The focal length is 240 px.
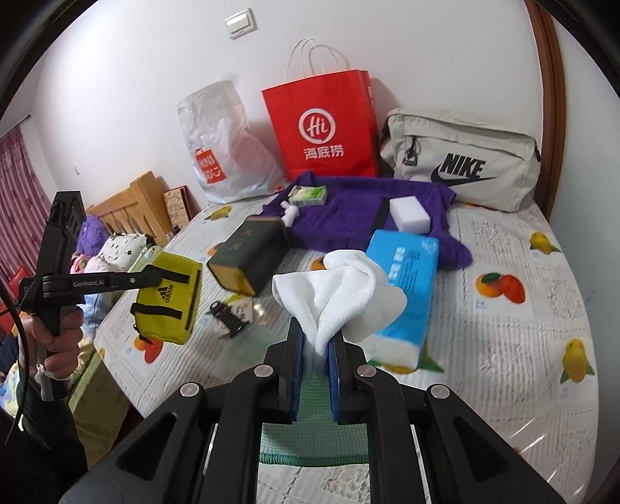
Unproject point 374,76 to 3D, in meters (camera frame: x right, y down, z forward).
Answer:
(0.145, -0.457, 0.439)

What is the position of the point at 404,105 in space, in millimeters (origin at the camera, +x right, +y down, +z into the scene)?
(222, -393, 468)

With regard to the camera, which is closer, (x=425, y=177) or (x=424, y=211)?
(x=424, y=211)

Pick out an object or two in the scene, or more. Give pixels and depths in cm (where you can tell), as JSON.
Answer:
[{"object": "white cloth", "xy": [341, 295], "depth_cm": 11.6}, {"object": "green mesh cloth", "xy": [314, 438]}]

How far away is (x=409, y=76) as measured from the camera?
0.410 m

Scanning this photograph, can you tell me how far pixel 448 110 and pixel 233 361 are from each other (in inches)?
26.18

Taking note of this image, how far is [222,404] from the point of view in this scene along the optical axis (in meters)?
0.062

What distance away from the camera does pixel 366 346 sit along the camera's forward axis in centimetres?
22.3

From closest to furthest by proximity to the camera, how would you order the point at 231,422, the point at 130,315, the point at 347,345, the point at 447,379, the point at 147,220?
1. the point at 231,422
2. the point at 347,345
3. the point at 447,379
4. the point at 130,315
5. the point at 147,220

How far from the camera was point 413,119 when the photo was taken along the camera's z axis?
1.284 ft

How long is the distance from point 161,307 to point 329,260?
199mm

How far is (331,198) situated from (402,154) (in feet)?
0.611

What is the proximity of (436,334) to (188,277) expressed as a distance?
11.70 inches

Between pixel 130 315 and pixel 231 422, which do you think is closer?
pixel 231 422

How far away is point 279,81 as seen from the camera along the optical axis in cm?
50.8

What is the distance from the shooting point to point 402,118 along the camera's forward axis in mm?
405

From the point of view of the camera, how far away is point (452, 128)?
359 millimetres

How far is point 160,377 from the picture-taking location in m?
0.263
